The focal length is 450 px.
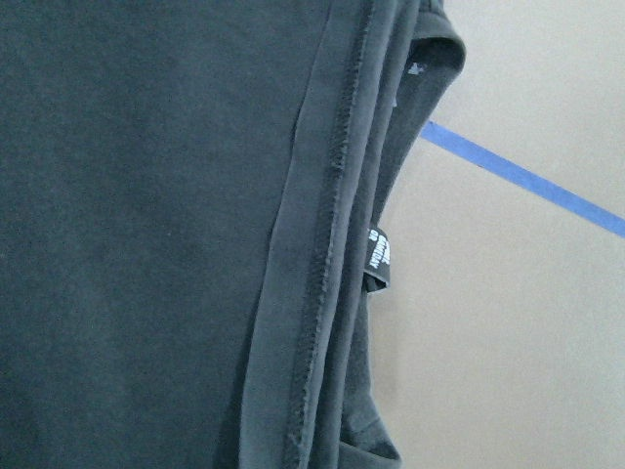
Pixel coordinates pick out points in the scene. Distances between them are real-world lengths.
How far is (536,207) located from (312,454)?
0.16 m

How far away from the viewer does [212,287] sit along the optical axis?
6.44 inches

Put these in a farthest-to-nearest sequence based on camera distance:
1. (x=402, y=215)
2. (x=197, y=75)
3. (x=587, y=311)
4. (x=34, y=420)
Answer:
(x=587, y=311), (x=402, y=215), (x=197, y=75), (x=34, y=420)

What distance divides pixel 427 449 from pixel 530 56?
0.20 meters

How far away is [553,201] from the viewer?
0.23 m

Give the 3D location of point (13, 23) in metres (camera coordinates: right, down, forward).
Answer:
(-0.106, -0.074, 0.158)

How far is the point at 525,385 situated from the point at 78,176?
0.21 metres

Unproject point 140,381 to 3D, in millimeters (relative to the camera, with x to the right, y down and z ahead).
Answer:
(-59, 50, 153)

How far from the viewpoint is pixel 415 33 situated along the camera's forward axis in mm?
206

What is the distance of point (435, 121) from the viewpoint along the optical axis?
0.21 metres

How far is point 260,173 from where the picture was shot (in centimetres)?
17.7

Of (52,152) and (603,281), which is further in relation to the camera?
(603,281)

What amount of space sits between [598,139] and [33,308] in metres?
0.28

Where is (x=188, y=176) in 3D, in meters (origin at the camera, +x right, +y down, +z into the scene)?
(-0.046, -0.021, 0.168)

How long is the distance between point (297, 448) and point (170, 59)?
15.2cm

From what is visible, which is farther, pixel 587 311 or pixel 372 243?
pixel 587 311

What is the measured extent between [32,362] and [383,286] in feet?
0.42

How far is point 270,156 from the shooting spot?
17.9 centimetres

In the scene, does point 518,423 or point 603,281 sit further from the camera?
point 603,281

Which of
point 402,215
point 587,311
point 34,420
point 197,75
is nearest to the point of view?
point 34,420

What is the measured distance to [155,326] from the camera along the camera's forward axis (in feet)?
0.51

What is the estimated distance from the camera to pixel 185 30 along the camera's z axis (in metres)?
0.18

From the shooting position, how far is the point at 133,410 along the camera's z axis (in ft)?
0.49
